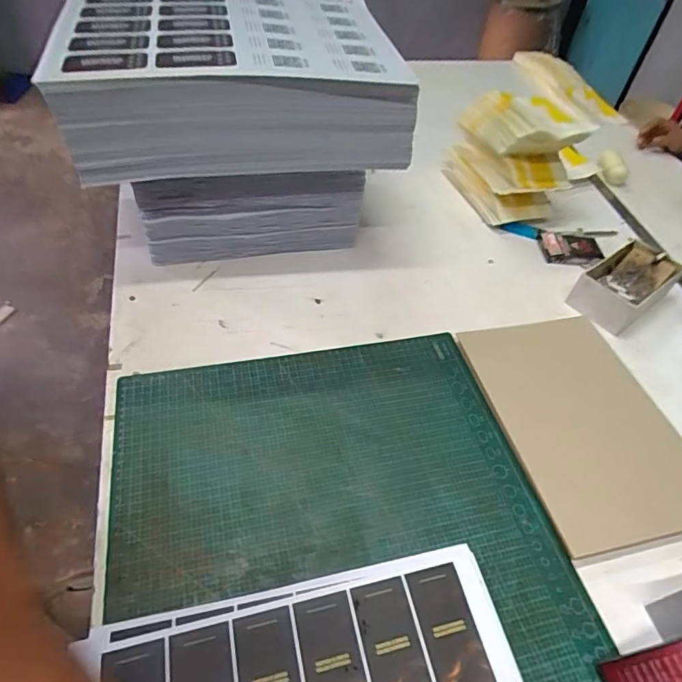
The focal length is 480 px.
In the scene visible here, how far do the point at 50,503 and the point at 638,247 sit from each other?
140.0cm

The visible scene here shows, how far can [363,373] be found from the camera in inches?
24.62

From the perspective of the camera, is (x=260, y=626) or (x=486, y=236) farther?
(x=486, y=236)

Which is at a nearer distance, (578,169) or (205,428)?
(205,428)

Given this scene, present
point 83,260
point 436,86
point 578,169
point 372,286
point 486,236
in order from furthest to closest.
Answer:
point 83,260 > point 436,86 > point 578,169 > point 486,236 > point 372,286

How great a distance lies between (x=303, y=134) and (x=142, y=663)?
0.566m

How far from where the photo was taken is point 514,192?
813 millimetres

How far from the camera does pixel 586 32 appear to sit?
2.252 m

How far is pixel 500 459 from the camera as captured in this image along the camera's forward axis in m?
0.555

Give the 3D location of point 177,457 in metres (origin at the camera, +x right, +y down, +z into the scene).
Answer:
(-0.181, 0.128, 0.524)

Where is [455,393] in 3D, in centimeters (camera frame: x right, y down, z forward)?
(14.6, 6.7, 60.8)

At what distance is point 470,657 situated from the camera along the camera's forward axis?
1.223 ft

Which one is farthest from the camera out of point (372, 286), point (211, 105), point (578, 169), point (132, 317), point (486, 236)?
point (578, 169)

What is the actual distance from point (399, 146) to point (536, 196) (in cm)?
34.7

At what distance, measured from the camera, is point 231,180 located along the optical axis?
0.645 metres

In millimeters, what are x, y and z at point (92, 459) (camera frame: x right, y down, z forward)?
(-671, 322, 1281)

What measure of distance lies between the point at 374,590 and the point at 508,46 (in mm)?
2461

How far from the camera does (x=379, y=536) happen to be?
1.581 ft

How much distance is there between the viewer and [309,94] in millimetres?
568

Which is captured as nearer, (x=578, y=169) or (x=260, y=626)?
(x=260, y=626)

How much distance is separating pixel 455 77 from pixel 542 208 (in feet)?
1.981

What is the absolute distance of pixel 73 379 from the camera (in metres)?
1.439

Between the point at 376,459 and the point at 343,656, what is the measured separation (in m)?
0.212
